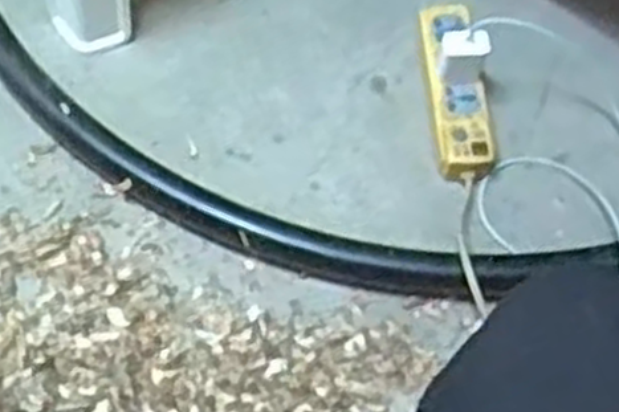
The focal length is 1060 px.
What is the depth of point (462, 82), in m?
1.06
